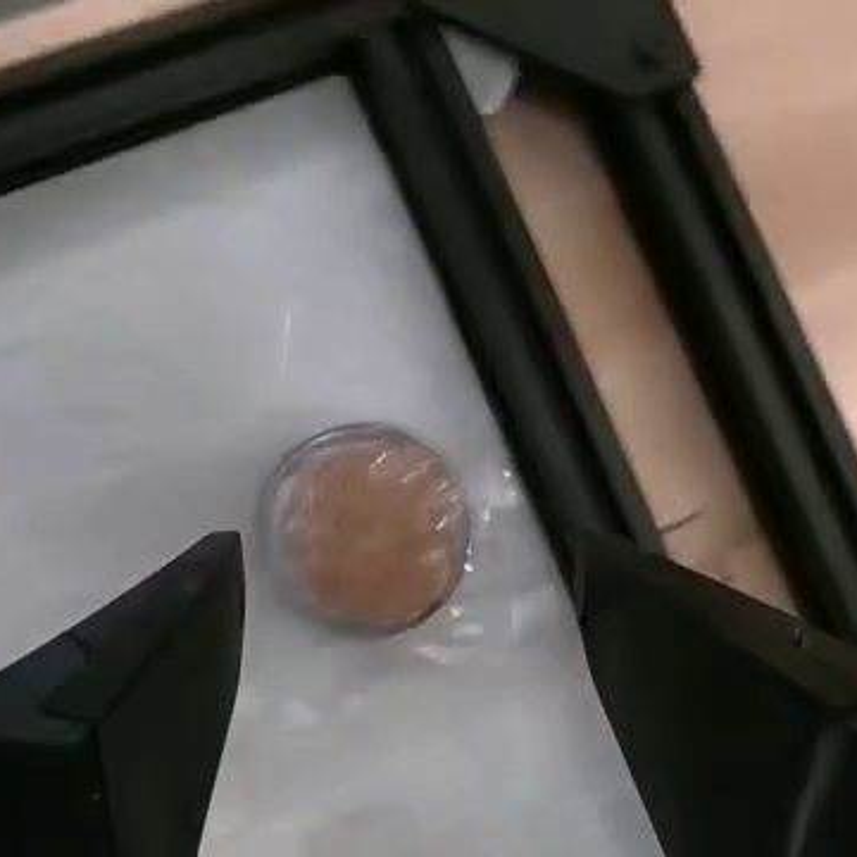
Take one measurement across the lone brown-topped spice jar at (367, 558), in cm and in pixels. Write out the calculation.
Actual span ≈ 4.1 cm
Edges: (367, 424), (367, 634)
Span in the image = 634 - 424 = 210 px
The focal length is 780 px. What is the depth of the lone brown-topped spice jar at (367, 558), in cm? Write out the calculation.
Depth = focal length · actual span / span in the image = 780 · 4.1 / 210 = 15.2 cm
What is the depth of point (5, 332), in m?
0.199
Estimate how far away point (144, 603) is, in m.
0.081
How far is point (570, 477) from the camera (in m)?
0.197
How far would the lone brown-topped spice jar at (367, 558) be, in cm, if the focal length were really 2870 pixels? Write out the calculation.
Depth = focal length · actual span / span in the image = 2870 · 4.1 / 210 = 56.0 cm
